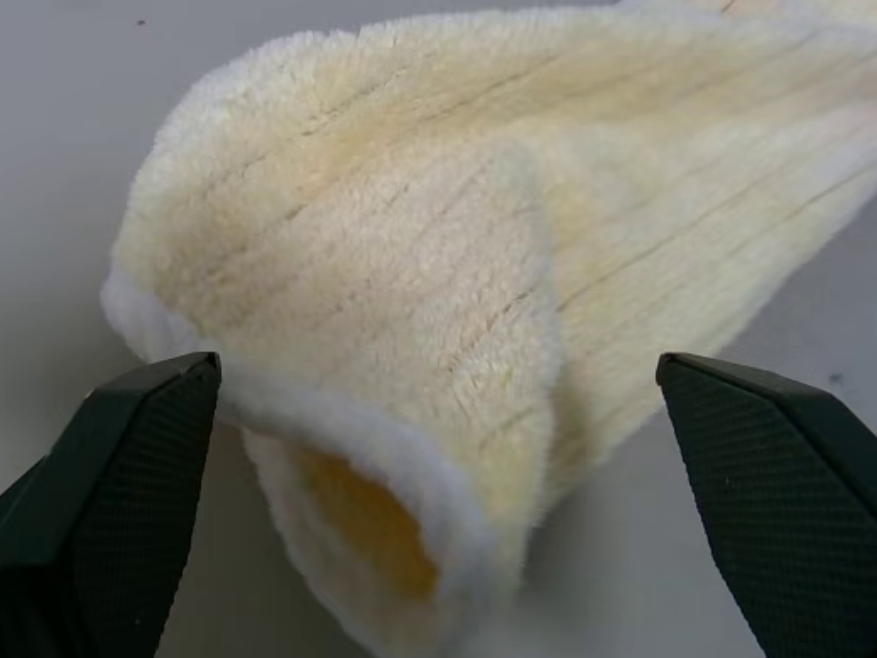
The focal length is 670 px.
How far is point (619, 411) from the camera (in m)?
0.122
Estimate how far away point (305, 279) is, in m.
0.108
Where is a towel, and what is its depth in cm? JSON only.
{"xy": [440, 234], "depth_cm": 11.6}
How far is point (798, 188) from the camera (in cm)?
16.2
